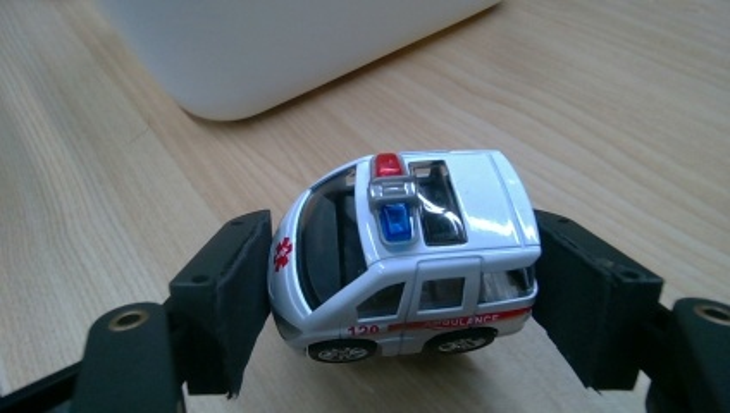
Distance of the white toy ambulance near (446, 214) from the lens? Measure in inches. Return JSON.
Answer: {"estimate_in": 3.1}
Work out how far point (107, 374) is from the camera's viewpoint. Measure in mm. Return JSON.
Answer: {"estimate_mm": 50}
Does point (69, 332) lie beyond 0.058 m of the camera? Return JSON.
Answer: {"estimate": true}
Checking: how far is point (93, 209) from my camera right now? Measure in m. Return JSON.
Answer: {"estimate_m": 0.157}
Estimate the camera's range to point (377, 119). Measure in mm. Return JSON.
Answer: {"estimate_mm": 191}
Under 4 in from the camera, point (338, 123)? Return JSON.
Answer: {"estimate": false}
